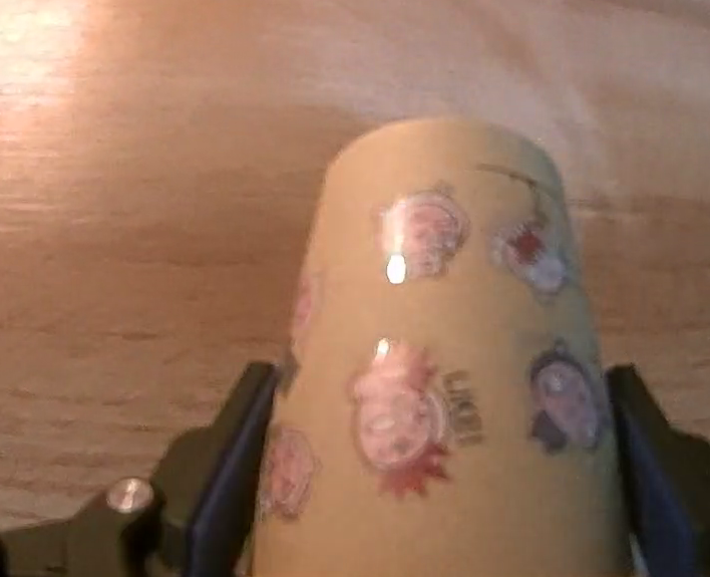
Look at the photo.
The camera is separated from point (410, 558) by 0.07 m.
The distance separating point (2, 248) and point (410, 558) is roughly 0.14 m.
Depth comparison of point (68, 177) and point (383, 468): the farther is point (68, 177).
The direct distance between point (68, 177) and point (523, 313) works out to 0.14 m.
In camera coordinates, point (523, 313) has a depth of 0.09 m.
